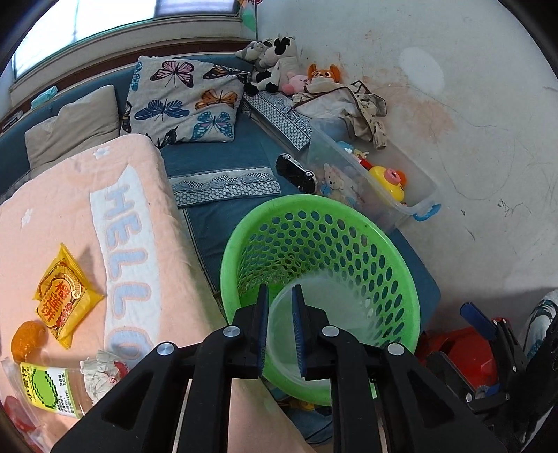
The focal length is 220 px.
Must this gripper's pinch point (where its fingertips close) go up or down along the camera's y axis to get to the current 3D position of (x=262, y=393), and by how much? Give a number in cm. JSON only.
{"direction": "down", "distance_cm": 13.1}

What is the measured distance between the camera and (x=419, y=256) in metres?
0.74

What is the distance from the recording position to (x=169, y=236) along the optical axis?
0.24 m

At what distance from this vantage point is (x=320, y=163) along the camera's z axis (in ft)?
2.24

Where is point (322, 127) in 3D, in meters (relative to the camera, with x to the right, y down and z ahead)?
(0.155, -0.385, 0.671)

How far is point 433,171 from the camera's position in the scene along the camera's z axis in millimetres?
590

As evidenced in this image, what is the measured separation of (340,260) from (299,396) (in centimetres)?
26.5

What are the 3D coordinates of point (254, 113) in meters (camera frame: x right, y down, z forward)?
(-0.129, -0.664, 1.014)

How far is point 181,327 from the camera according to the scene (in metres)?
0.19

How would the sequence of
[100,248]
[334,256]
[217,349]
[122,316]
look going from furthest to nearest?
[334,256] > [100,248] > [122,316] > [217,349]

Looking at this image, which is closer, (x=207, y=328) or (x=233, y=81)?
(x=207, y=328)

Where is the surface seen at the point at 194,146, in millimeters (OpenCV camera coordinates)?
(-367, -396, 835)

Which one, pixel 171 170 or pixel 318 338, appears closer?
pixel 318 338

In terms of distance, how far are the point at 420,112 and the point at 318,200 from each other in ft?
2.06

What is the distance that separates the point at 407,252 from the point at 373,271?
532mm

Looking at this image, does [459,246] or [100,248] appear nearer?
[100,248]

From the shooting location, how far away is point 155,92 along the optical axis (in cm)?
68.4

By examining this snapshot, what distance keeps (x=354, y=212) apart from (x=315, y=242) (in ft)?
0.29

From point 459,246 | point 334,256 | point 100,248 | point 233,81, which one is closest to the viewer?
point 100,248

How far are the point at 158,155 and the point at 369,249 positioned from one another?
1.365 ft

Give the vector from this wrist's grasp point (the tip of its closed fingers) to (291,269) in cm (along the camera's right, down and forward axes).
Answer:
(2.6, 2.9, 28.8)

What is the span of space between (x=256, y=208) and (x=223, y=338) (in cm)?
19.1

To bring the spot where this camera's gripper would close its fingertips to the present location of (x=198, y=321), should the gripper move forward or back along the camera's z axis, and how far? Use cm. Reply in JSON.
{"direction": "forward", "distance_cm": 6.5}

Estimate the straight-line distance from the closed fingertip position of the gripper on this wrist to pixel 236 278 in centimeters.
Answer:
7.1

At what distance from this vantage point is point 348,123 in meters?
0.71

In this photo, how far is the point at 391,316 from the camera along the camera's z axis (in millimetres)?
275

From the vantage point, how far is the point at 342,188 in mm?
640
